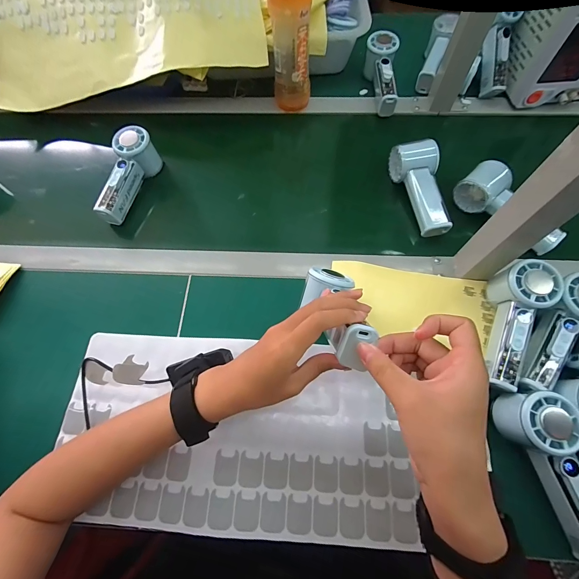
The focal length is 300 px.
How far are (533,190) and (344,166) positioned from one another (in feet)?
2.845

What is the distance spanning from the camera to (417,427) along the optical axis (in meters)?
0.197

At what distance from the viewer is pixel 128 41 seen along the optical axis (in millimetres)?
504

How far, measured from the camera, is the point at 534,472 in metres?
0.316

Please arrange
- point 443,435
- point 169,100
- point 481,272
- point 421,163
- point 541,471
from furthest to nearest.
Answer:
point 169,100, point 421,163, point 481,272, point 541,471, point 443,435

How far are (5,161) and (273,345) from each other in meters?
0.651

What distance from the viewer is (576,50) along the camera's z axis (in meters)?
0.443

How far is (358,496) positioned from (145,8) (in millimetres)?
790

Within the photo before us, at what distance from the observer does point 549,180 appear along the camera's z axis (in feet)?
0.869

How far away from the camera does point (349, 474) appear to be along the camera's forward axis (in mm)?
319

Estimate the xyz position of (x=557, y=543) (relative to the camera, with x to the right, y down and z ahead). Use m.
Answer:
(0.270, 0.256, 0.301)

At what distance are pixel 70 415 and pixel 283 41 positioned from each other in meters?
0.589

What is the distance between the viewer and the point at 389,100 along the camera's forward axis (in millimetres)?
516

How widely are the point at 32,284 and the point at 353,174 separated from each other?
38.27 inches

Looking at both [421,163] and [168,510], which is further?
[421,163]

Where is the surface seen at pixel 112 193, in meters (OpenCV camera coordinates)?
(-0.268, -0.146, 0.451)

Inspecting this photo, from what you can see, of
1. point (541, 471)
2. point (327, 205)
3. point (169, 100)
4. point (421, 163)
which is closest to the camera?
point (541, 471)

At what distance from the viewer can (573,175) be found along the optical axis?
241 mm

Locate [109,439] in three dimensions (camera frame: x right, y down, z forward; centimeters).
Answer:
(-16.2, 13.6, 26.9)

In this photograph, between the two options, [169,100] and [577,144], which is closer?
[577,144]

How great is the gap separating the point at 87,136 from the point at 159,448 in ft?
2.481

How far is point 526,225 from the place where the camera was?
29.5 centimetres

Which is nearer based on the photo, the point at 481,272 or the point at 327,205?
the point at 481,272
